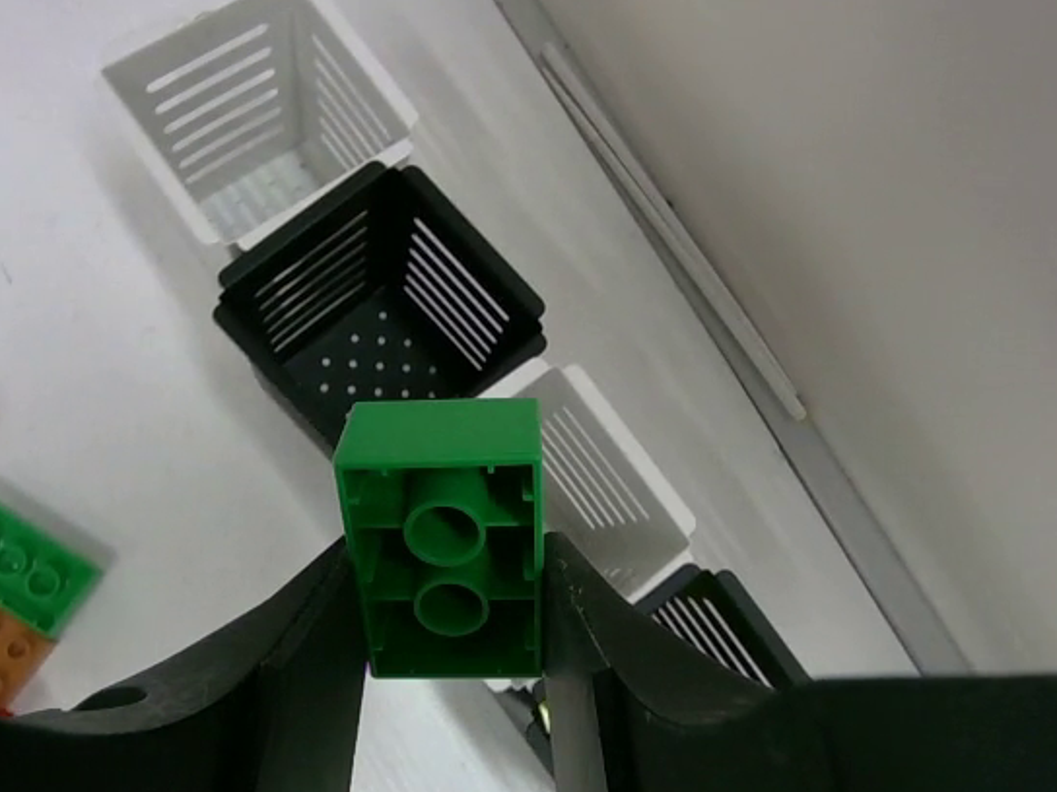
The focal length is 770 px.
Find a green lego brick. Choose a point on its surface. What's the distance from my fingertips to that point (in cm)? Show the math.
Where the fingertips would meet: at (457, 549), depth ≈ 14.9 cm
Green lego brick: at (442, 488), depth ≈ 12.5 cm
Forward = object depth - fingertip depth = 12.5 - 14.9 = -2.4 cm
Right of the fingertips ≈ -0.2 cm
Down from the fingertips ≈ -1.3 cm
Straight-line distance = sqrt(forward^2 + right^2 + down^2) = sqrt((-2.4)^2 + (-0.2)^2 + (-1.3)^2) = 2.7 cm
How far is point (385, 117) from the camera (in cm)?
27.1
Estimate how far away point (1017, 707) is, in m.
0.033
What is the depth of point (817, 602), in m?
0.367
